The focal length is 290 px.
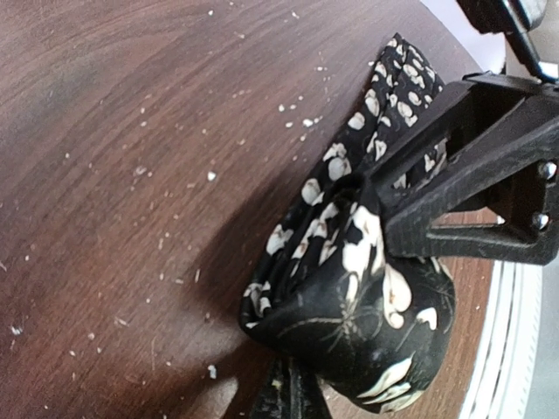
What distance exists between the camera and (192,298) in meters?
0.094

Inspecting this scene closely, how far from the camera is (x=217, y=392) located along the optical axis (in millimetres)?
87

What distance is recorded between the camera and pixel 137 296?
0.282 feet

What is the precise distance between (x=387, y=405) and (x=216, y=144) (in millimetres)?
116

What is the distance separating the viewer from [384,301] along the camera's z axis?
77mm

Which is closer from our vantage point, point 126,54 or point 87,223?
point 87,223

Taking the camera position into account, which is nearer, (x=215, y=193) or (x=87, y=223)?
(x=87, y=223)

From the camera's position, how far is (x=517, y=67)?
0.096 meters

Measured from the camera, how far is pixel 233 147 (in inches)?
4.73

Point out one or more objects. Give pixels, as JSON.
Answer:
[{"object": "tie", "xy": [349, 305]}]

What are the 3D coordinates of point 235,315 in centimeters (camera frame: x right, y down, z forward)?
(-1.9, 3.5, 9.9)

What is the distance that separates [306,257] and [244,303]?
0.028m

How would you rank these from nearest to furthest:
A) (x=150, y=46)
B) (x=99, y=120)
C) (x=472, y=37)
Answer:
(x=99, y=120) < (x=150, y=46) < (x=472, y=37)

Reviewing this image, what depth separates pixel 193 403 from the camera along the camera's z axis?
0.082 meters

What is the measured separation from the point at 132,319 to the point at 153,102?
0.086m

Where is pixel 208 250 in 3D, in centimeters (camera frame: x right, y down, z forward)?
(-2.9, 1.1, 10.2)

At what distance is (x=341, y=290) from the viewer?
7.4 cm

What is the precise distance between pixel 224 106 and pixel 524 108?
0.122 meters
